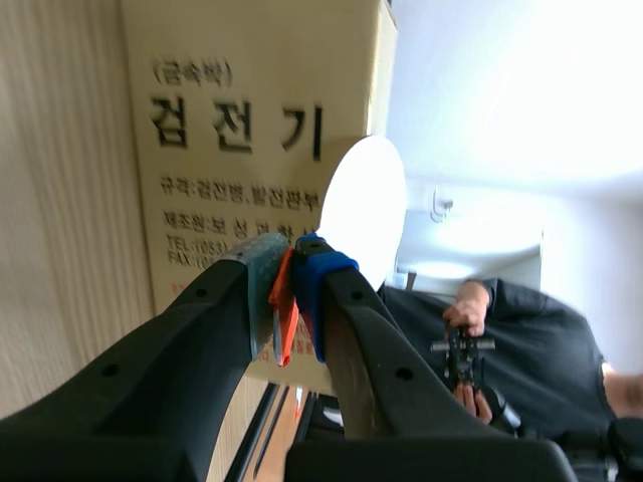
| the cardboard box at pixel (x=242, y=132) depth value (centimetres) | 15 |
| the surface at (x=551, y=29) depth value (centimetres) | 134 |
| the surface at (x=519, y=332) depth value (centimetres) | 107 |
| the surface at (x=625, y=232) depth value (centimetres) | 250 |
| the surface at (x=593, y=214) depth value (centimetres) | 256 |
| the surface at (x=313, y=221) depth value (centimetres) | 16 |
